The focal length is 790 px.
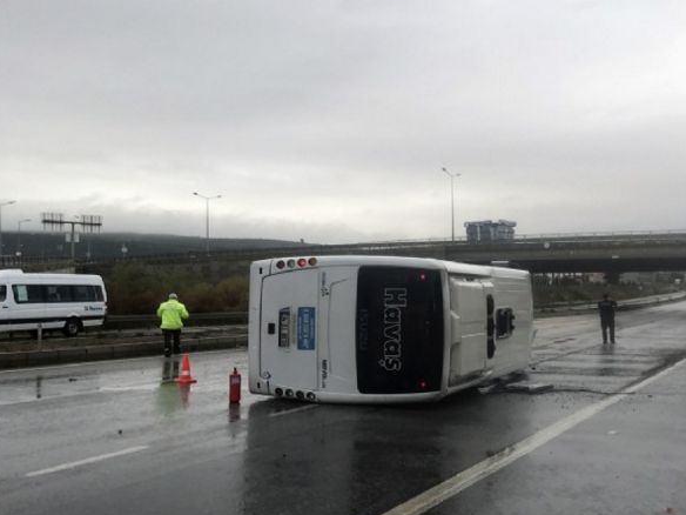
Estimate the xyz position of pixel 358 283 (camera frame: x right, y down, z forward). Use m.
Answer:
(0.23, 0.37, 11.20)

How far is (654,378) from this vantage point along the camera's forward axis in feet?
52.5

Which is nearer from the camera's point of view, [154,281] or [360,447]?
[360,447]

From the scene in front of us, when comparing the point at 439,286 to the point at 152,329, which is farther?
the point at 152,329

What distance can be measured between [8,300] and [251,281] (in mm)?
19332

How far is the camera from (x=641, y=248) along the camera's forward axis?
62.1 meters

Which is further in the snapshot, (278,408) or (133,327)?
(133,327)

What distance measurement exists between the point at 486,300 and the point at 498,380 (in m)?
3.05

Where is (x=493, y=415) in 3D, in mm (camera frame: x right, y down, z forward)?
(2124, 2223, 11092)

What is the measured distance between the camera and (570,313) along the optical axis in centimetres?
5801

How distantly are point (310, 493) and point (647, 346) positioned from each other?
2083cm

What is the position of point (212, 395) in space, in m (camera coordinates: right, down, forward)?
(-2.18, 2.31, 13.28)

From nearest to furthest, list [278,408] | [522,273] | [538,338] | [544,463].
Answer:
1. [544,463]
2. [278,408]
3. [522,273]
4. [538,338]

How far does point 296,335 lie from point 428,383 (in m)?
2.04

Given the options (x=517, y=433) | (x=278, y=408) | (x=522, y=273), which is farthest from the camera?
(x=522, y=273)

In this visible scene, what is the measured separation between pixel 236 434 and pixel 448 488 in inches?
136

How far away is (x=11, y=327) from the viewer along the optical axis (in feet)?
92.3

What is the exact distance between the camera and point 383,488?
7.00 metres

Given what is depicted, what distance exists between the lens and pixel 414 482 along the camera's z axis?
721 centimetres

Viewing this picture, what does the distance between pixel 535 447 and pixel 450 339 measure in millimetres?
2581

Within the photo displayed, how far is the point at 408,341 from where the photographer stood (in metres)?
11.0

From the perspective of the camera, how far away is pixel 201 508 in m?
6.35

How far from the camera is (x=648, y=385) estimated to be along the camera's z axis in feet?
48.5
